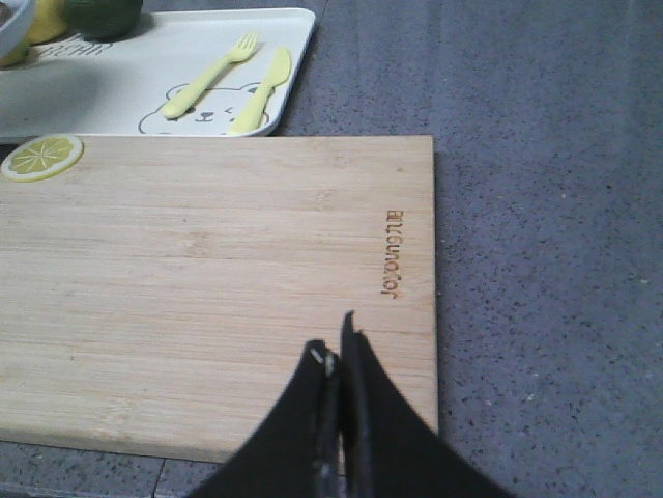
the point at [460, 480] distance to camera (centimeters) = 6.3
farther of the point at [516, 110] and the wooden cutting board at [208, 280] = point at [516, 110]
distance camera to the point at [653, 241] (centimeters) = 30.5
